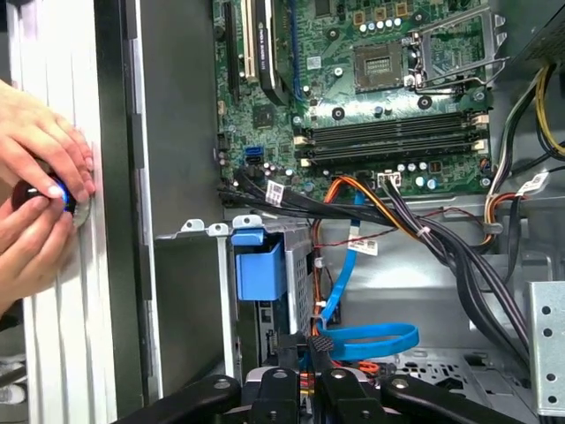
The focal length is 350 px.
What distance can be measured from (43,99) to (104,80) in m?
0.314

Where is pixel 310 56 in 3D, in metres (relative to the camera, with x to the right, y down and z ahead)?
(0.029, -0.152, 0.333)

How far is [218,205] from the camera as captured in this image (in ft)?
1.134

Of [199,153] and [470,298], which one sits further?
[199,153]

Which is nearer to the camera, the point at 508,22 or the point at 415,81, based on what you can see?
the point at 508,22

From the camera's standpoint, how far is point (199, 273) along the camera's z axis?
0.306 m

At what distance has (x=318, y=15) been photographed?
12.95 inches

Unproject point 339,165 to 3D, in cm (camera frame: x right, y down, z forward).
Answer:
(5.4, -4.6, 32.3)

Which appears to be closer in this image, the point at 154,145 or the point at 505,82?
the point at 154,145

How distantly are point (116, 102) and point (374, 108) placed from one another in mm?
216

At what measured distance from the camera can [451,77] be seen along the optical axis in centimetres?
29.7

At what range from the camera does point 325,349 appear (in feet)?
0.479

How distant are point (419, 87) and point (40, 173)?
1.233 ft

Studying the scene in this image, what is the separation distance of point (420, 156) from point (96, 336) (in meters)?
0.410

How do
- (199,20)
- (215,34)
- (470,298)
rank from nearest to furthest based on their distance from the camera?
(470,298) → (199,20) → (215,34)

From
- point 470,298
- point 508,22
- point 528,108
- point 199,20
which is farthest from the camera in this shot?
point 199,20

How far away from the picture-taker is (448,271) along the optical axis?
12.55 inches

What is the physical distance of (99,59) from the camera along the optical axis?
8.02 inches

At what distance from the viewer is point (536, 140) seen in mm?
291

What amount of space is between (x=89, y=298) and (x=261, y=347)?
31.0cm

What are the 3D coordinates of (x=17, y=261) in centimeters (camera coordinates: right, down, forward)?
(-27.0, 4.6, 35.6)

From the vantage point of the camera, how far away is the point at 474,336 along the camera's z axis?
0.312 metres

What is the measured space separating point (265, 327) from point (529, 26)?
260mm
